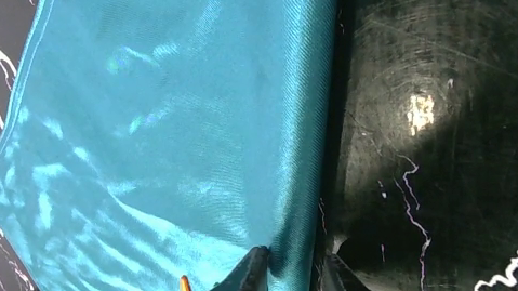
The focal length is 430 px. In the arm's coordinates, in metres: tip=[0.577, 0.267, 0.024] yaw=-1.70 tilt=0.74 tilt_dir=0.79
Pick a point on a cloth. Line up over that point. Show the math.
Cloth: pixel (158, 153)
Going straight down, the gripper lands at: (291, 258)
Offset right in the image ≈ -0.076 m
Offset up in the image ≈ 0.022 m
Image right, in the arm's axes = (cos(yaw), sin(yaw)) = (cos(-1.70), sin(-1.70)) = (-0.129, -0.992)
Image up, in the arm's axes = (-sin(yaw), cos(yaw)) = (0.992, -0.129)
Move = offset right × image right + offset up × image up = -0.076 × (-0.129, -0.992) + 0.022 × (0.992, -0.129) = (0.032, 0.073) m
Target = tip + move = (0.577, 0.267) + (0.032, 0.073) = (0.609, 0.340) m
Distance to move = √(0.032² + 0.073²) = 0.080 m
Lined up to begin with (within 0.02 m)? 0.080 ≥ 0.02, so no
